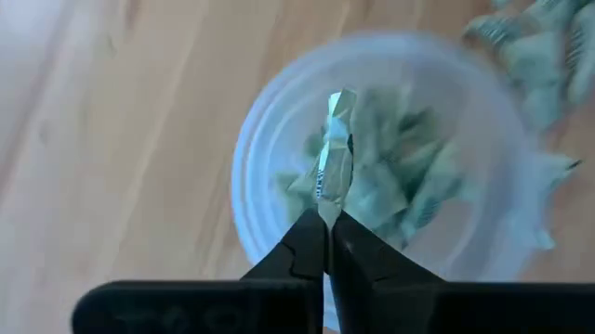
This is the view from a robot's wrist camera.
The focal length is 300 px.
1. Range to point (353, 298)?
70 millimeters
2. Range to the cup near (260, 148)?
194 millimeters
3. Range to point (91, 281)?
195 millimeters
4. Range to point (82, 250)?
197 millimeters
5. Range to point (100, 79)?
202 millimeters
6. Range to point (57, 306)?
195 millimeters
